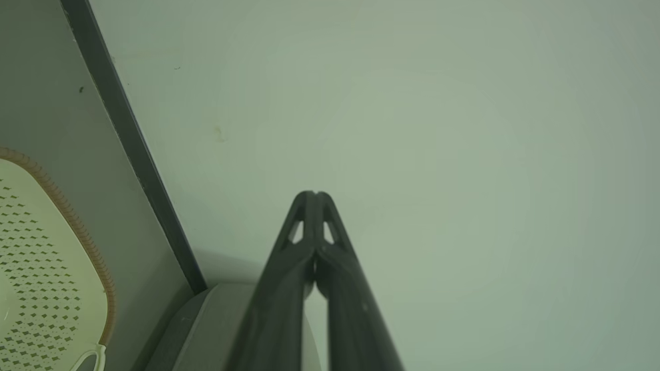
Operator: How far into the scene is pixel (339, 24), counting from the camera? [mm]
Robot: 447 millimetres
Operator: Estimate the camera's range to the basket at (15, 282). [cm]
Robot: 35.0 centimetres
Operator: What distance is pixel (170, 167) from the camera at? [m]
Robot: 0.595 metres
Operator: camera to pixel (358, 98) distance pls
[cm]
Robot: 48.8 centimetres
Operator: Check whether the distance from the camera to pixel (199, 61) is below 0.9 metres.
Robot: yes
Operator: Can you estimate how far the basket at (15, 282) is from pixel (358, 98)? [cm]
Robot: 51.3 centimetres
